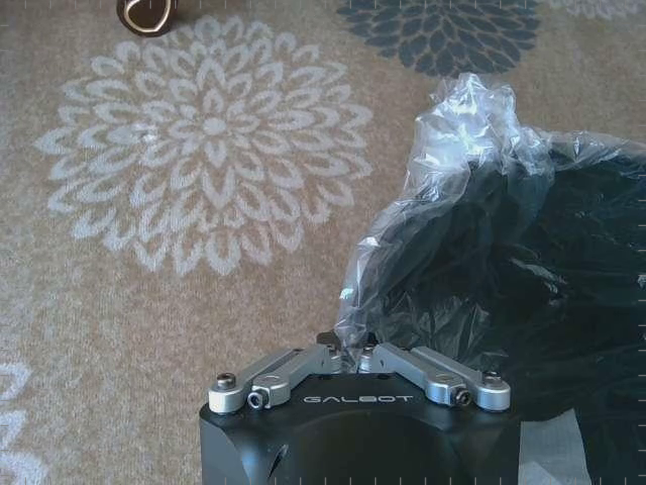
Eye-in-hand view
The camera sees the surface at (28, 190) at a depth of 492mm.
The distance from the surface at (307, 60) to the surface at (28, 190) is 430mm.
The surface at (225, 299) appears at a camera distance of 462mm.
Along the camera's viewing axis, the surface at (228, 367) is 433mm out.
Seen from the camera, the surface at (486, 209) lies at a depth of 202mm.
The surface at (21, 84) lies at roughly 555mm from the camera.
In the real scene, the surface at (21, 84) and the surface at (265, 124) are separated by 347mm, point to point.
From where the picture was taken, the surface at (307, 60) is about 625mm away.
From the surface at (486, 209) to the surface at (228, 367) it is 332mm.
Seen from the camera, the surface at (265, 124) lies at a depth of 567mm.
